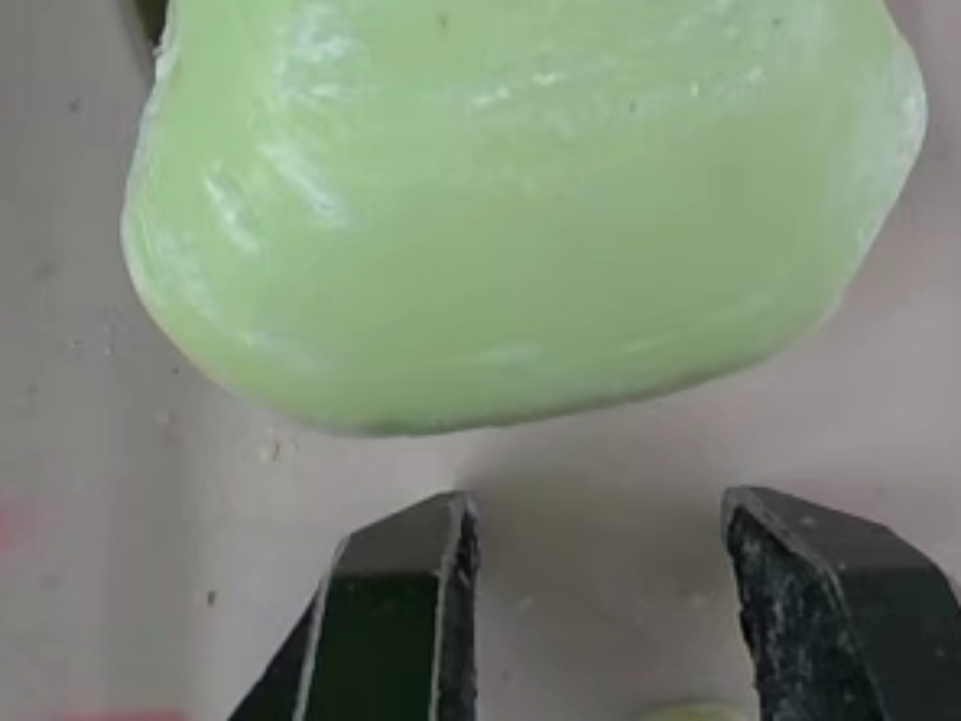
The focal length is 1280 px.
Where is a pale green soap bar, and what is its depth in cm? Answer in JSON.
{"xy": [534, 121], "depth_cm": 6.7}
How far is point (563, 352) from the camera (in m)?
0.069
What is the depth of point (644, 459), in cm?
10.5
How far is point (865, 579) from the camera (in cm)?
7.8
